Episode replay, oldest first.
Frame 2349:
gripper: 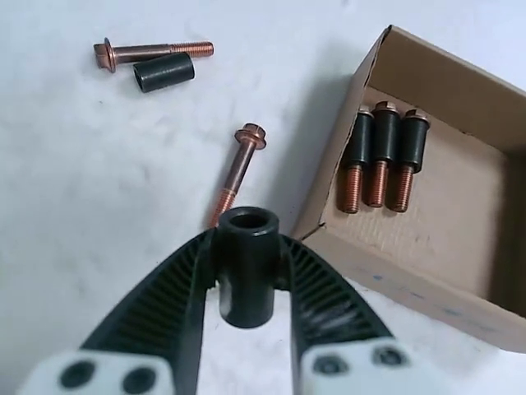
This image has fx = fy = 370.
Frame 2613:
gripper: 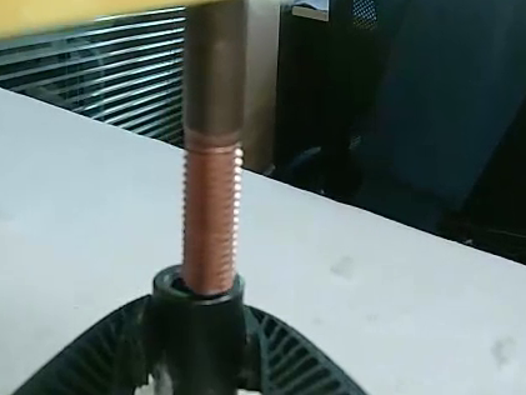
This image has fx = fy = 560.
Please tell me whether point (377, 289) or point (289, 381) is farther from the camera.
point (377, 289)
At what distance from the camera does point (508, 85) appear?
around 45.1 cm
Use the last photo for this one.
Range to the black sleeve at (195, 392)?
around 11.8 cm
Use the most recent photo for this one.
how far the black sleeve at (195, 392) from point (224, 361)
around 0.9 cm
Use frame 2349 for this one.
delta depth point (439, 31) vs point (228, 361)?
around 13.2 cm
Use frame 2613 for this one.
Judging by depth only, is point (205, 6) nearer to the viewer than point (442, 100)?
yep
